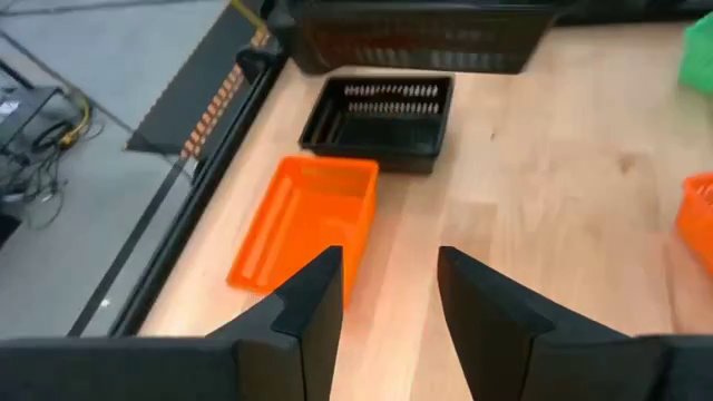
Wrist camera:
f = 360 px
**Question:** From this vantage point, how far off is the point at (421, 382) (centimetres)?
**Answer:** 30.2

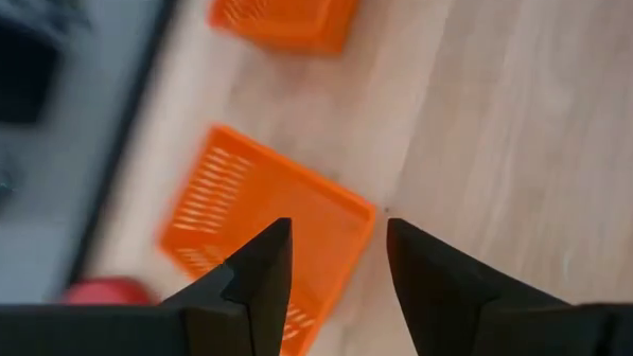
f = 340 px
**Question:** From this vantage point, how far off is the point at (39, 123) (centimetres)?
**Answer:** 197.9

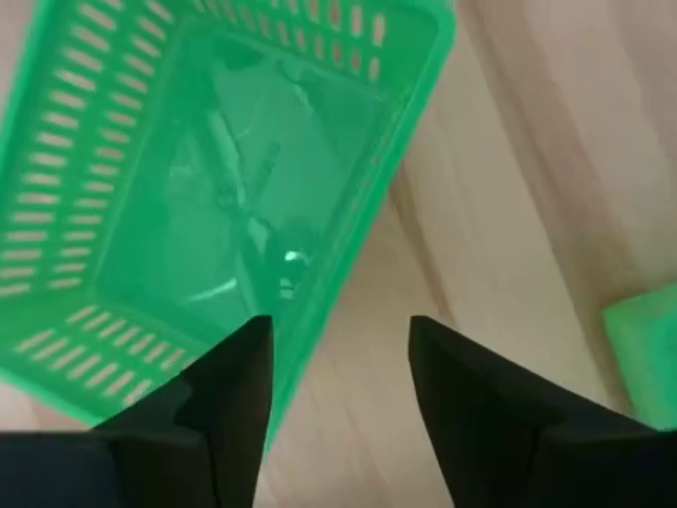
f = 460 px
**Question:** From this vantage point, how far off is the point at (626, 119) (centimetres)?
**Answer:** 17.1

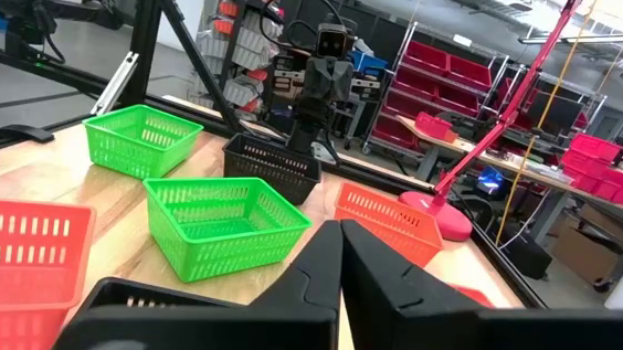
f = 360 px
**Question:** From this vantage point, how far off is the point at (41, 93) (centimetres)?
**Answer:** 285.8

